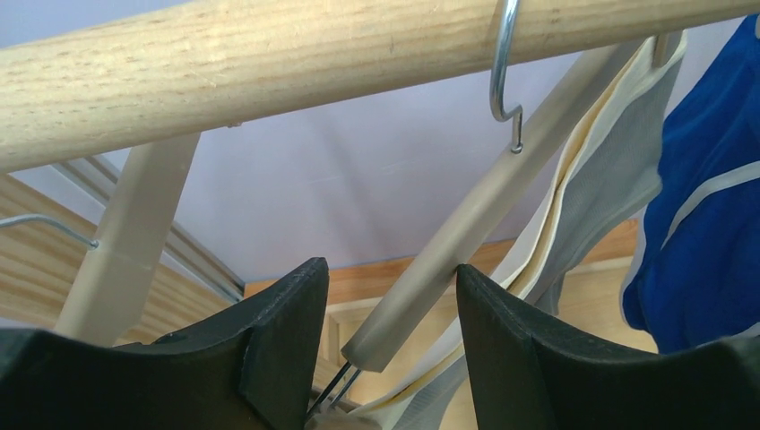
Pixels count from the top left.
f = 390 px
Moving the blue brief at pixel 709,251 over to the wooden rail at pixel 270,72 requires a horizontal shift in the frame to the left.
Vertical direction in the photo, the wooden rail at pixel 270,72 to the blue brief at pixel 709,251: down.
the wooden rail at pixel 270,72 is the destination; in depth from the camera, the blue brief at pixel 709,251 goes closer
